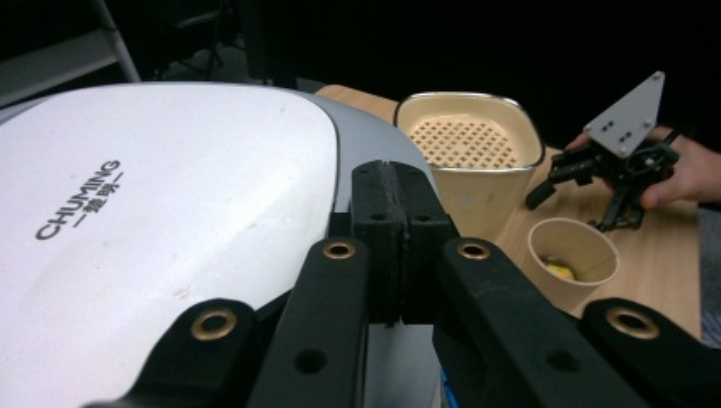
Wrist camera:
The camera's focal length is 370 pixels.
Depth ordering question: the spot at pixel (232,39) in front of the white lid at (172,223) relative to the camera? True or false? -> false
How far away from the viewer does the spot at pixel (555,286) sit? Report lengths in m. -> 0.317 metres
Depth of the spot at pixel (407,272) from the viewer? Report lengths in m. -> 0.086 metres
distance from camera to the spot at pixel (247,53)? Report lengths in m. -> 1.709 metres
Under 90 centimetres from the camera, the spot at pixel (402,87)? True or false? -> false
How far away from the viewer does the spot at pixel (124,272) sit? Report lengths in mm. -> 102 millimetres
